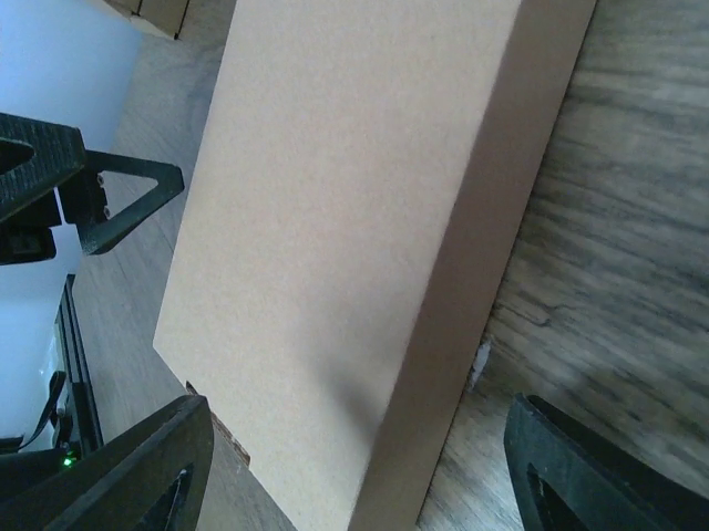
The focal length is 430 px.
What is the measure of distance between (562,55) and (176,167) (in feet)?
0.72

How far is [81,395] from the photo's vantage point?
1.340 ft

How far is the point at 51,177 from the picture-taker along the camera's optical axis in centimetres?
16.0

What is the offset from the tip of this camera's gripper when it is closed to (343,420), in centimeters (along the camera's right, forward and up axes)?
(-0.4, 0.9, -0.3)

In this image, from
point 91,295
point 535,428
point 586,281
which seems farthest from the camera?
point 91,295

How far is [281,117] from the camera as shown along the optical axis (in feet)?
0.46

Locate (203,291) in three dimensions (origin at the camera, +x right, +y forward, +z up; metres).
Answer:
(-0.056, 0.163, -0.010)

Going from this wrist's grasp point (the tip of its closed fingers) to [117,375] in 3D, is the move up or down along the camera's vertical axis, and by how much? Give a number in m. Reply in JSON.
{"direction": "down", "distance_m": 0.055}

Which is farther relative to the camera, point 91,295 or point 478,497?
point 91,295

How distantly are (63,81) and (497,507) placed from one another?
0.59 meters

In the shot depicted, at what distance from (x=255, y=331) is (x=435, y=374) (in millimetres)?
59

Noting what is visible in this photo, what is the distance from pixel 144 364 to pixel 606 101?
0.31m

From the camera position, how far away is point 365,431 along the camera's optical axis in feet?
0.33

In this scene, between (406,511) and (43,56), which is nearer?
(406,511)

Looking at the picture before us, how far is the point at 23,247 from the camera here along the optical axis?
0.790ft

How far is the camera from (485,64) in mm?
90

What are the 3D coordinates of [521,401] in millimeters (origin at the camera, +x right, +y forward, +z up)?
(35, 88, -28)

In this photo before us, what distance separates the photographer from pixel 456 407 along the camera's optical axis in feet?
0.39

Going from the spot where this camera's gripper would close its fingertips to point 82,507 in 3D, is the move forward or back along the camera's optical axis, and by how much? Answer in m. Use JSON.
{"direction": "back", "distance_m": 0.042}

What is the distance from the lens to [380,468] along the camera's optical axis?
0.336 ft

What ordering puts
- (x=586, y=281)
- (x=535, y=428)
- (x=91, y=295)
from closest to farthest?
(x=535, y=428) → (x=586, y=281) → (x=91, y=295)

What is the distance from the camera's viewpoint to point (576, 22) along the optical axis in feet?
0.34

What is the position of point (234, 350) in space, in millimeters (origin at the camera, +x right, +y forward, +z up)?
(-39, 142, -28)

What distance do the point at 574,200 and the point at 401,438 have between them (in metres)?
0.07

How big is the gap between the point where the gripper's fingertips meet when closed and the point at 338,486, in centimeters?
2.2

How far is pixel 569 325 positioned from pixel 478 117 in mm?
52

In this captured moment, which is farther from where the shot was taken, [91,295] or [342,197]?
[91,295]
